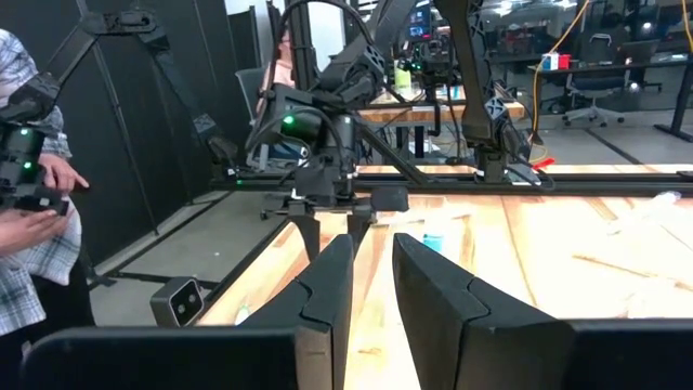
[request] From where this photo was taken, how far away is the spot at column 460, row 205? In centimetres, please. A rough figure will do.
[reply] roughly 65 cm
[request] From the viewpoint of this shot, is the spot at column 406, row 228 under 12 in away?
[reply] nope
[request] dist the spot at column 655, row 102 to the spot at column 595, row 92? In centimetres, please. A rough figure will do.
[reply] roughly 70 cm
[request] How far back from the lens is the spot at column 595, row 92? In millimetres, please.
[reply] roughly 3698 mm
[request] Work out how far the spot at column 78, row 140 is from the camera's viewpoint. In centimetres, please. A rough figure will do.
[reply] roughly 210 cm
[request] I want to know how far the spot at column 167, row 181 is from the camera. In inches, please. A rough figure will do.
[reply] roughly 109 in
